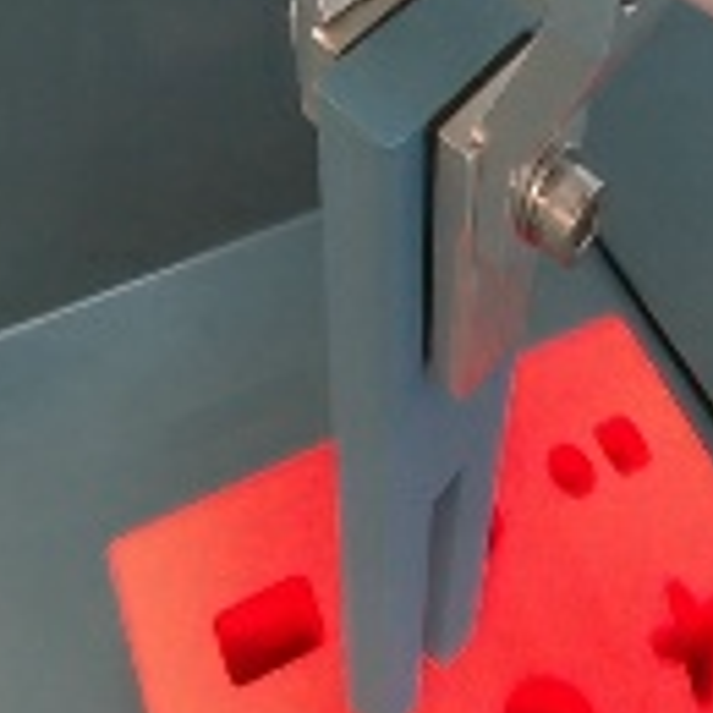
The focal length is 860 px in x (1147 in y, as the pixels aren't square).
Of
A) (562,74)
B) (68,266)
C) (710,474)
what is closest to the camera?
(562,74)

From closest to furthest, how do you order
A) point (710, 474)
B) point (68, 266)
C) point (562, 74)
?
point (562, 74), point (710, 474), point (68, 266)

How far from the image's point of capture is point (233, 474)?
39.3cm

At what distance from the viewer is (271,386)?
1.375 ft

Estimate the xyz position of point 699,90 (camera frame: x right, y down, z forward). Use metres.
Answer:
(0.173, -0.100, 0.437)

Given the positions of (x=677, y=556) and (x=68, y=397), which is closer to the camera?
(x=677, y=556)

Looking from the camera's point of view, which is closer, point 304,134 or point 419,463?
point 419,463

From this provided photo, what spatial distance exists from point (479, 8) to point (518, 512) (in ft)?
0.718

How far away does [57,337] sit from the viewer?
0.432m

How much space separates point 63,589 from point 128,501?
0.135 feet

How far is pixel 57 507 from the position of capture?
381mm

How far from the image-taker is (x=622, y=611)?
0.306 m

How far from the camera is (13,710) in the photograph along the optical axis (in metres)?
0.332

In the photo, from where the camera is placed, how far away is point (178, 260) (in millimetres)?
458

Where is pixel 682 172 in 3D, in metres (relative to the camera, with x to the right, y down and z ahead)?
(0.166, -0.070, 0.439)

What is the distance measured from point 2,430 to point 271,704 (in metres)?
0.190

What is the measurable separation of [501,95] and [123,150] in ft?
1.104

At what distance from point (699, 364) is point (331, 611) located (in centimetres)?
22.5

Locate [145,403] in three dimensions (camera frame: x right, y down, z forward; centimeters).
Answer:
(-10.1, 1.7, 41.2)

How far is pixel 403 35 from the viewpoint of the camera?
4.92 inches

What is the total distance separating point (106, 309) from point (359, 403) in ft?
1.051

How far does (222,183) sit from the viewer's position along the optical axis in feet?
1.483

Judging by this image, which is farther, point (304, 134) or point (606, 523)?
point (304, 134)
